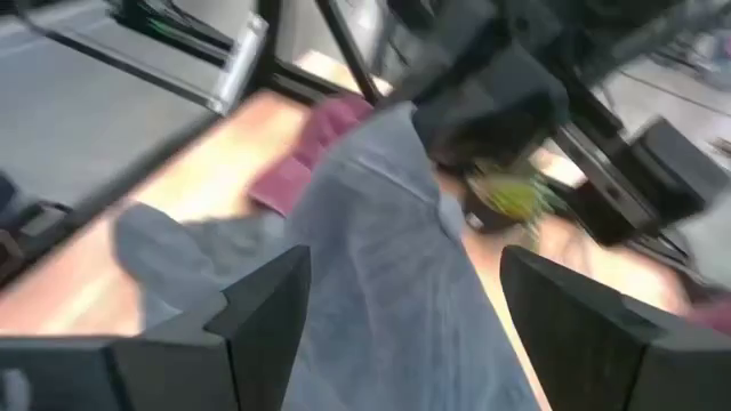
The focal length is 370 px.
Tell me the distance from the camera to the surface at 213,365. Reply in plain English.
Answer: The surface at 213,365 sits about 6.1 cm away.
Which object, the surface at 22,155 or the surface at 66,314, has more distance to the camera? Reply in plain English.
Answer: The surface at 22,155 is more distant.
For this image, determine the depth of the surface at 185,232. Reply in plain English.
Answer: It's 34.5 cm away.
